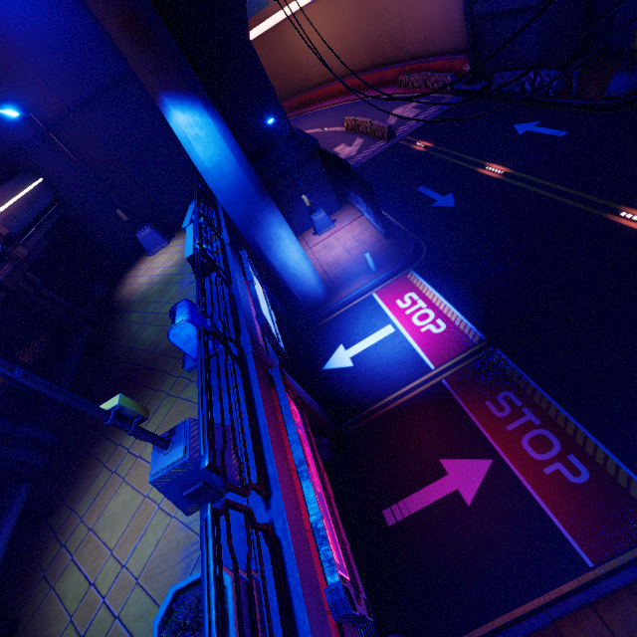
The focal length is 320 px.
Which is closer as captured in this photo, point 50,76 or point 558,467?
point 558,467

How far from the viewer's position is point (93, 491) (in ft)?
21.0

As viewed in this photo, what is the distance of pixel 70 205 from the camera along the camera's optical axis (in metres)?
13.2

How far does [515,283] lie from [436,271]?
271 centimetres

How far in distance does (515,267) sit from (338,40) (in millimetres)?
31376

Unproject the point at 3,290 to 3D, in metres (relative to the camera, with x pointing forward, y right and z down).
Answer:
(9.34, -9.23, -0.83)

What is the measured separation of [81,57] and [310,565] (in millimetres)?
16964

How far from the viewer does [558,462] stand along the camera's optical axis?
7.02 meters

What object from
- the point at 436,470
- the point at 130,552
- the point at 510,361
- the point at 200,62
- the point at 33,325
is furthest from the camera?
the point at 200,62

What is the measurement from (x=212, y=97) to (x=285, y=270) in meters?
8.62

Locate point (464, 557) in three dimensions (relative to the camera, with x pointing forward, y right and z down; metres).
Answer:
(6.72, 3.08, 5.05)

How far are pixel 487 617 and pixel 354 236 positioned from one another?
45.4ft

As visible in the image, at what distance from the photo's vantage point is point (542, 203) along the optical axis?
11930 millimetres

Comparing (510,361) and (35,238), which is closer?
(510,361)

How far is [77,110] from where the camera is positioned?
11.7 metres

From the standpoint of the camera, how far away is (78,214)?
13.5 m

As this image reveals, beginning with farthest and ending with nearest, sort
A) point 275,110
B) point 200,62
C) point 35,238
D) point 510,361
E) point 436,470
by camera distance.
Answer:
1. point 275,110
2. point 200,62
3. point 35,238
4. point 510,361
5. point 436,470

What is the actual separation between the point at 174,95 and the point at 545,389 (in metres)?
13.5

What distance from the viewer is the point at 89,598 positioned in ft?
16.2

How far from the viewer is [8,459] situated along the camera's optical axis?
7.01 meters

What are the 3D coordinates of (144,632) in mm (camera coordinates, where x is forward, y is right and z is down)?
(4254, -2320, 4194)

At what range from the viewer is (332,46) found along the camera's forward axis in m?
30.7

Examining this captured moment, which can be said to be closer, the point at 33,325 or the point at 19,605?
the point at 19,605
